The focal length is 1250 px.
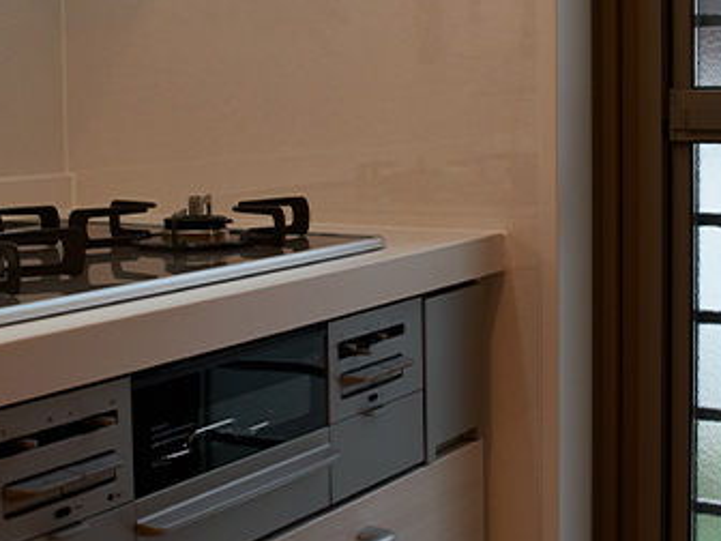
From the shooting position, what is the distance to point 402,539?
1.48 meters

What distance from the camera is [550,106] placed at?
1559 mm

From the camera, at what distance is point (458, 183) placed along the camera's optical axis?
1.66 meters

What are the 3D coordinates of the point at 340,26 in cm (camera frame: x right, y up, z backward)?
(-3, 34, -172)

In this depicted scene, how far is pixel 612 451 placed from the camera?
1734 mm

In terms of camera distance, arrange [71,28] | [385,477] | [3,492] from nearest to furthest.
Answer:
[3,492], [385,477], [71,28]

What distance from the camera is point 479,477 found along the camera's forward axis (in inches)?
65.2

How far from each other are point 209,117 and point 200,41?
11cm

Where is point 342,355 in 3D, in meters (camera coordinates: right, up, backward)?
(-0.02, -0.09, -1.34)

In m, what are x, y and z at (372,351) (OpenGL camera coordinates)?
(0.01, -0.09, -1.39)

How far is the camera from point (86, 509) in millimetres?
1057

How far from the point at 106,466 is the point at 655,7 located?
95cm

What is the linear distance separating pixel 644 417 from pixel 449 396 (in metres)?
0.32

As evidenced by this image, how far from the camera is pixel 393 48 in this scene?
1677 millimetres

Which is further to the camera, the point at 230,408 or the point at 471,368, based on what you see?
the point at 471,368

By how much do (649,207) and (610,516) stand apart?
44 centimetres

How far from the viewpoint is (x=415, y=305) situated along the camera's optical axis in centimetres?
147

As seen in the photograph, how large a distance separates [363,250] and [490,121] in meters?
0.29

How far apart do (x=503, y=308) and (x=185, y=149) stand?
0.56 m

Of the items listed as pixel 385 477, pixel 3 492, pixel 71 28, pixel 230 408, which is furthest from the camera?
pixel 71 28

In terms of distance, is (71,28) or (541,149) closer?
(541,149)

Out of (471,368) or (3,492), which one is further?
(471,368)

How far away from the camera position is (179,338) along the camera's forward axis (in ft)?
3.68
